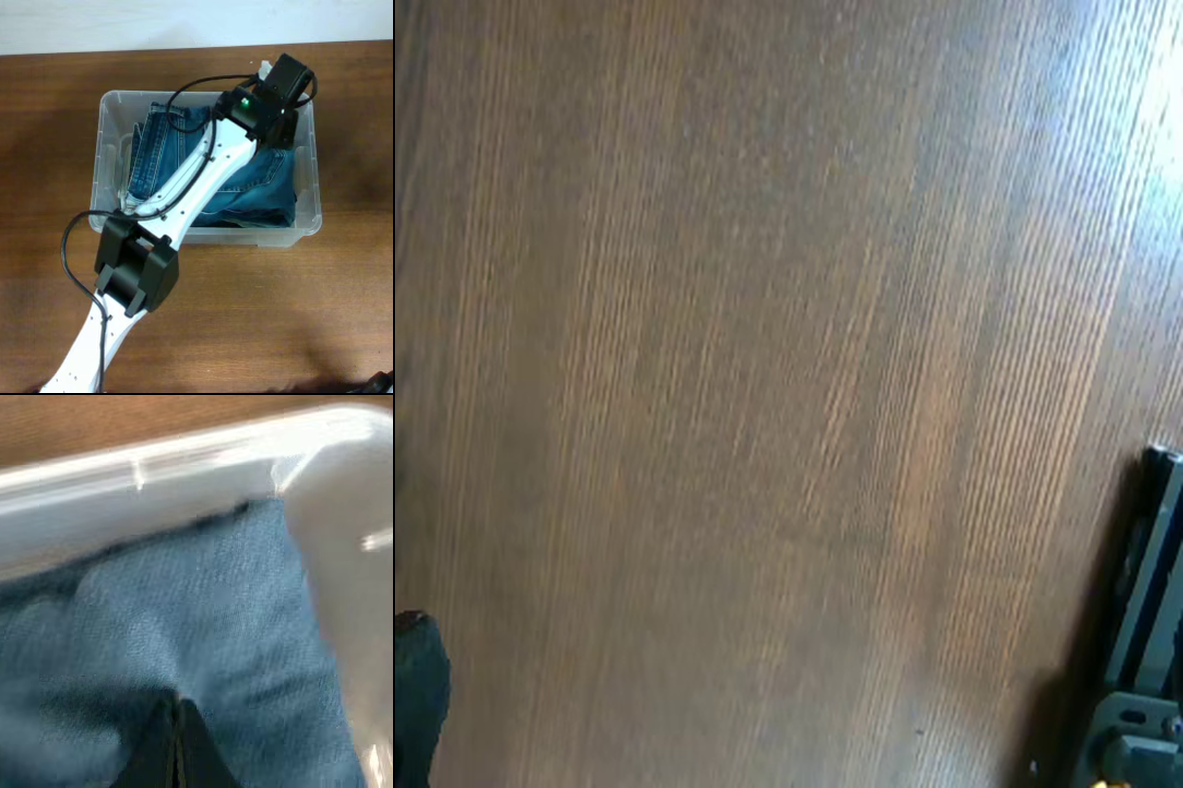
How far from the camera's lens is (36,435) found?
0.203 m

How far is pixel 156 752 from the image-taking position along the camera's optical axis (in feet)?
0.214

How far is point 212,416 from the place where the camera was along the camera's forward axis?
0.218 m

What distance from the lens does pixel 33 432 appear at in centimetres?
20.3

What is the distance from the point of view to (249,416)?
0.726 feet

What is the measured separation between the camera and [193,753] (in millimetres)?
65

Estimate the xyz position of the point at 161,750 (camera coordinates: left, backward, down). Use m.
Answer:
(0.007, -0.066, 0.030)

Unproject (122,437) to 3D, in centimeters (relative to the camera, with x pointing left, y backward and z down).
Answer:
(4.4, -21.0, -9.2)

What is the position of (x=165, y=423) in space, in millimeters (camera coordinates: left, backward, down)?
(19, -214, -102)

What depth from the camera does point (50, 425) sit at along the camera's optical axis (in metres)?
0.205

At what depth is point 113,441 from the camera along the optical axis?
0.209 m

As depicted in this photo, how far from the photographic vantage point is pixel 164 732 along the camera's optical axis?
7.3 cm
